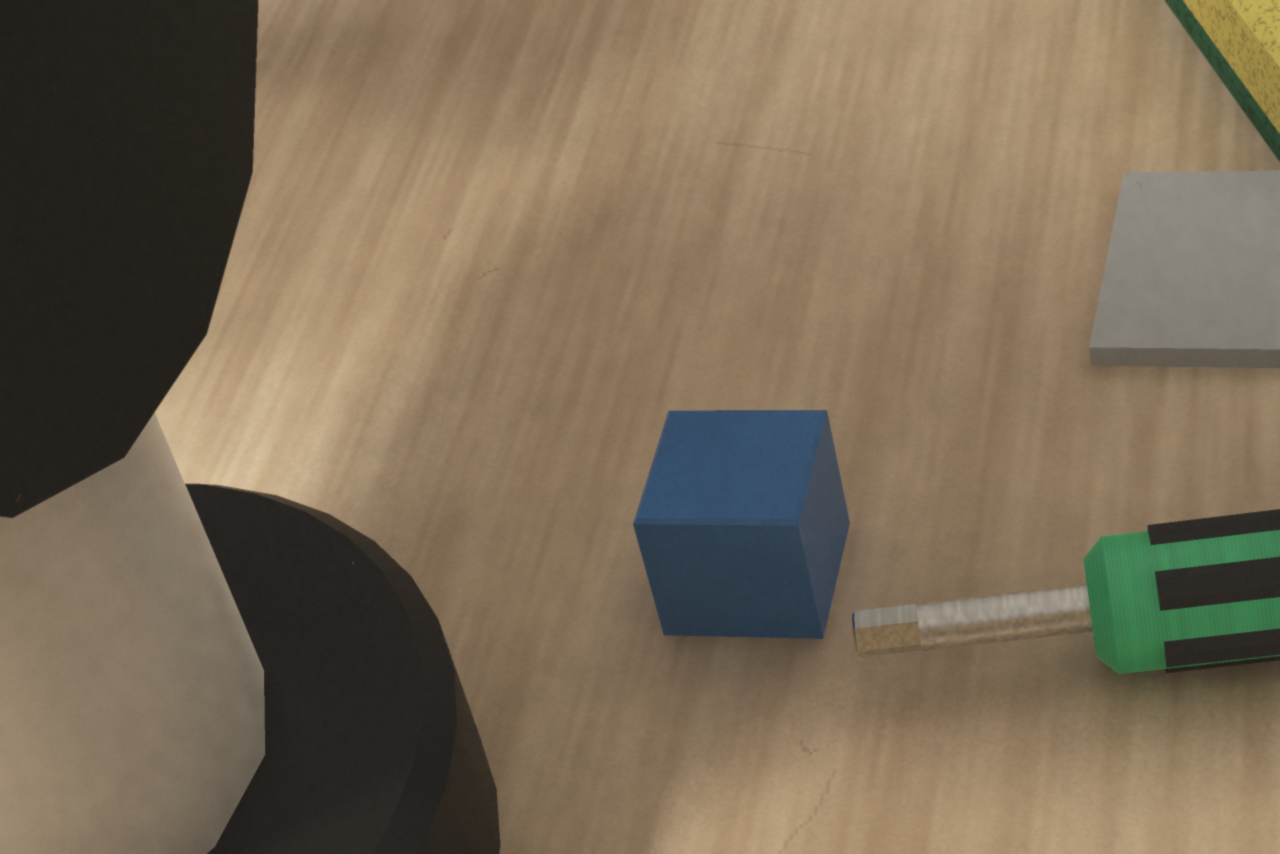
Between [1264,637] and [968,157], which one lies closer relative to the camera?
[1264,637]

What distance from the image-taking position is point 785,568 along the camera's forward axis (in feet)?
1.35

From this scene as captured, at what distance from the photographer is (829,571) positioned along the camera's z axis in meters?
0.42

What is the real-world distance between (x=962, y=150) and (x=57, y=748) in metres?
0.24

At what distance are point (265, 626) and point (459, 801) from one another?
0.04 metres

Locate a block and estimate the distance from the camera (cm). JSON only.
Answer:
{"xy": [743, 523], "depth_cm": 40.7}

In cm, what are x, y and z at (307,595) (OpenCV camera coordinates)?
(-5.0, 2.6, 40.1)

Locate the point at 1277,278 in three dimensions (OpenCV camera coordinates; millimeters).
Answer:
(111, -26, 459)

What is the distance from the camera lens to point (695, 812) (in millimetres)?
400

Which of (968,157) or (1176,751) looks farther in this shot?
(968,157)

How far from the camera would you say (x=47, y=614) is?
33.0 centimetres

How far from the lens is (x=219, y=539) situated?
1.362 feet

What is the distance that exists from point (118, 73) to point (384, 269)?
22.0 cm

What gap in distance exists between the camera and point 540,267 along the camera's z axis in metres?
0.51

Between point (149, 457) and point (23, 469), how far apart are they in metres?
0.06

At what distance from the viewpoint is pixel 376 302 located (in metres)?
0.51

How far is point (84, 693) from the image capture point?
0.34 m

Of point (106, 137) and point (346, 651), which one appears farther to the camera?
point (346, 651)
